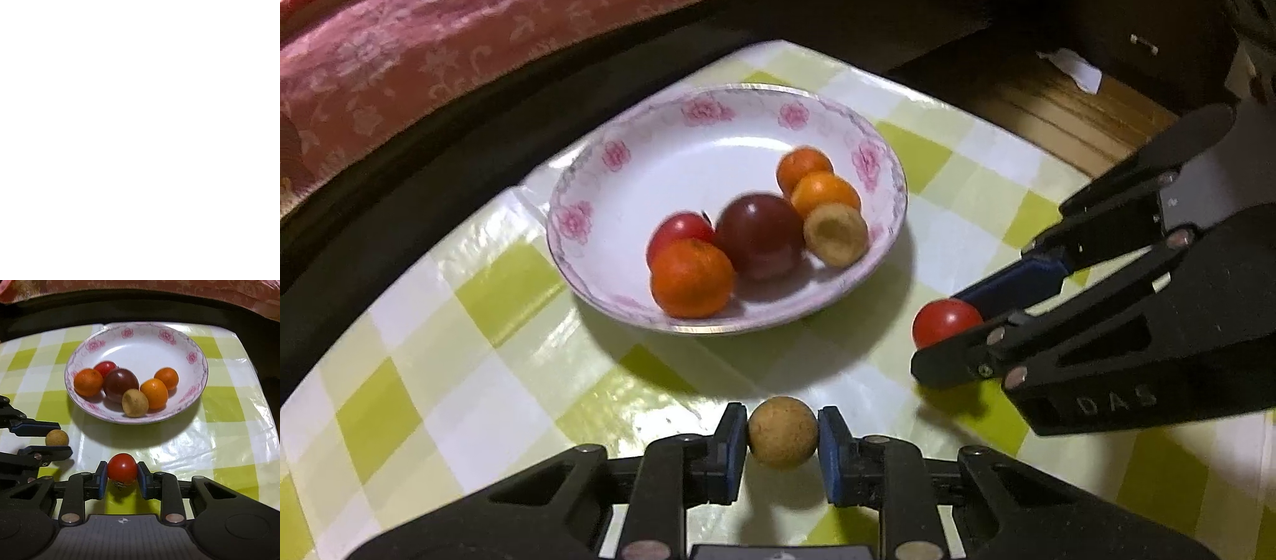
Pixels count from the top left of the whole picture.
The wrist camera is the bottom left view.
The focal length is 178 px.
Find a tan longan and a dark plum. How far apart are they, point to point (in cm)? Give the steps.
Tan longan: at (135, 402), depth ≈ 17.0 cm
Dark plum: at (120, 384), depth ≈ 18.7 cm
Difference across the image ≈ 2.6 cm
Depth difference = 18.7 - 17.0 = 1.7 cm
Distance = √(difference across the image² + depth difference²) = √(2.6² + 1.7²) = 3.1 cm
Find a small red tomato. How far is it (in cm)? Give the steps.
Pixel: (122, 469)
Edge pixels: (122, 453), (122, 483)
Apparent size = 483 - 453 = 30 px
Real size ≈ 2.6 cm
Depth = focal length · real size / apparent size = 178 · 2.6 / 30 = 15.4 cm
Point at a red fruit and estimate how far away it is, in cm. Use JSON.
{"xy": [106, 367], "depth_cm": 21.2}
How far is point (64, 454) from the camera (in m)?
0.17
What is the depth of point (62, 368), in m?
0.27
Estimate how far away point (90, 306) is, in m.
0.29
